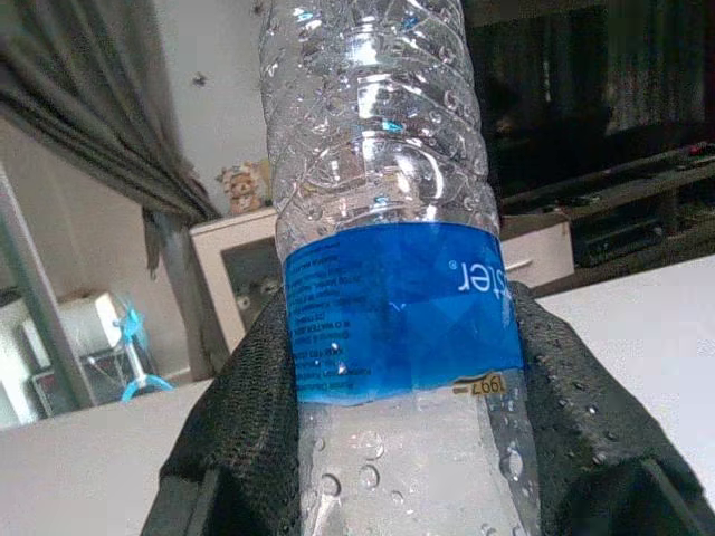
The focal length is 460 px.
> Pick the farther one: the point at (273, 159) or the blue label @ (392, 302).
Of the point at (273, 159) and the blue label @ (392, 302), the one sitting further away is the point at (273, 159).
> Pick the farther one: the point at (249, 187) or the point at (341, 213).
Of the point at (249, 187) and the point at (341, 213), the one sitting further away is the point at (249, 187).
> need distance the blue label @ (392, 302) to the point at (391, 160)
The distance from the blue label @ (392, 302) to the point at (391, 160) is 2.6 cm.
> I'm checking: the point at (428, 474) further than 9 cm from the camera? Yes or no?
no
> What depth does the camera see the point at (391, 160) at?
Measured from the camera, the point at (391, 160) is 7.8 cm away.
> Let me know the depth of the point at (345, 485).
As far as I can tell, the point at (345, 485) is 6.8 cm from the camera.
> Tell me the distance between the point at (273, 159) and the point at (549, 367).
The point at (273, 159) and the point at (549, 367) sit about 6.7 cm from each other.
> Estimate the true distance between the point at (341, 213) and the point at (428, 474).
From the point at (341, 213) to the point at (428, 474) it is 4.3 cm.
